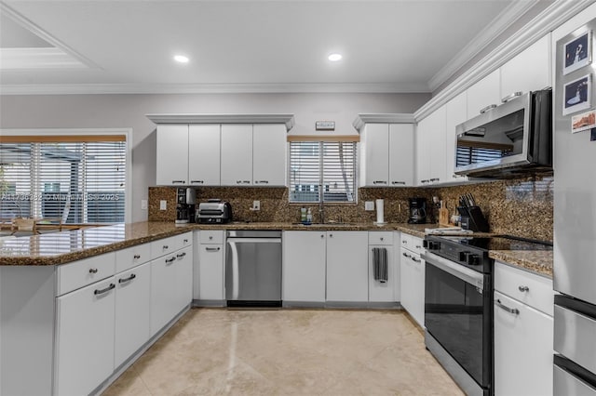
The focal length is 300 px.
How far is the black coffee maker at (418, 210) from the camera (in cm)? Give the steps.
Opposite edges: (417, 197), (417, 224)
Actual size: about 32.7 cm
Size in the image = 224 - 197 = 27 px
Depth = focal length * actual size / size in the image = 300 * 32.7 / 27 = 363.3 cm
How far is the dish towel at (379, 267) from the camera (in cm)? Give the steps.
Opposite edges: (379, 247), (381, 282)
Actual size: about 38.7 cm
Size in the image = sqrt((381 - 379)^2 + (282 - 247)^2) = 35 px
Depth = focal length * actual size / size in the image = 300 * 38.7 / 35 = 331.7 cm
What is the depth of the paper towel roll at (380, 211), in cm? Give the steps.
Opposite edges: (379, 198), (380, 224)
Actual size: about 32.1 cm
Size in the image = sqrt((380 - 379)^2 + (224 - 198)^2) = 26 px
Depth = focal length * actual size / size in the image = 300 * 32.1 / 26 = 370.4 cm
